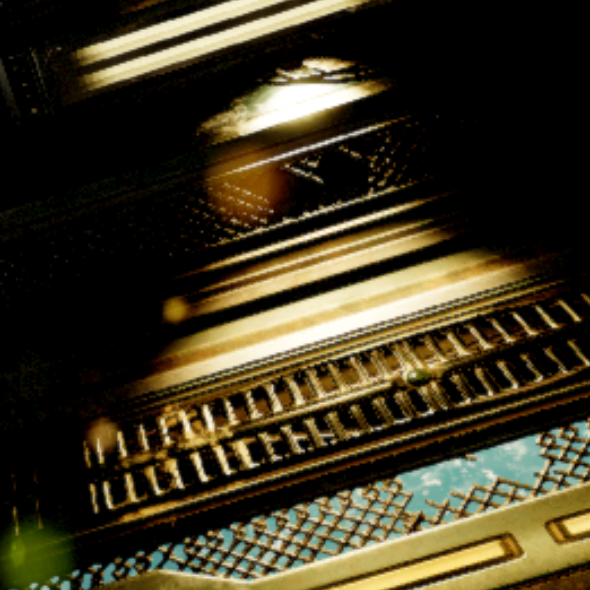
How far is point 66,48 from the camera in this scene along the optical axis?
3.38 meters

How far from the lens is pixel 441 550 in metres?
2.08

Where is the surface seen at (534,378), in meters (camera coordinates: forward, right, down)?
(2.59, 0.76, 0.29)

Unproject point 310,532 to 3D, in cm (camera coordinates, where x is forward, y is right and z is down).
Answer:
(226, 4, 75)

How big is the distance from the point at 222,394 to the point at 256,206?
91 centimetres

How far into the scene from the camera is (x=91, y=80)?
11.1ft

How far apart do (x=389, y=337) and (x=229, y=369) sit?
1.92ft

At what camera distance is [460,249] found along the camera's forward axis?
10.2ft

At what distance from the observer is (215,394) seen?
259 centimetres

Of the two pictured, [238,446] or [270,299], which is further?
[270,299]

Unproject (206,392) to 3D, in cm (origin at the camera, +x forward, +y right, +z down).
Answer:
(260, -33, 36)

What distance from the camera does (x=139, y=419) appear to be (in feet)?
8.32

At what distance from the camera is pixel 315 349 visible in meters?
2.72

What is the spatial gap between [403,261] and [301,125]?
71 cm

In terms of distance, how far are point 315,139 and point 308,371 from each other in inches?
42.1

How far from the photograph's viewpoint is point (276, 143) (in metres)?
3.16

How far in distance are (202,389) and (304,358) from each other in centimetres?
39

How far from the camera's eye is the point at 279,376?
8.65ft

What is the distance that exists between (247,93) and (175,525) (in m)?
2.01

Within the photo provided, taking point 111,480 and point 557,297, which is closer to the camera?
point 111,480
